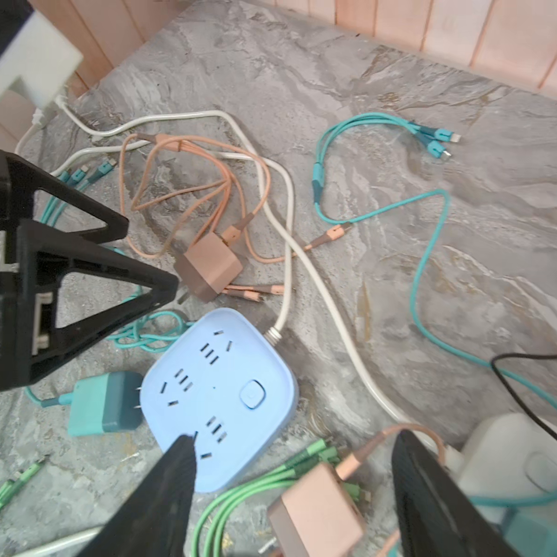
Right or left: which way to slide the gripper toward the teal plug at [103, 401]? Left.
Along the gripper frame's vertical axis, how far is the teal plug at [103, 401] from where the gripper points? 0.102 m down.
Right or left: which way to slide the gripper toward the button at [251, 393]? Left.
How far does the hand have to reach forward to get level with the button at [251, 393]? 0.095 m.
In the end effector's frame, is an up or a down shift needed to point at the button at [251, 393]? Down.
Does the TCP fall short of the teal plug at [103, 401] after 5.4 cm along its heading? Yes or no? Yes.
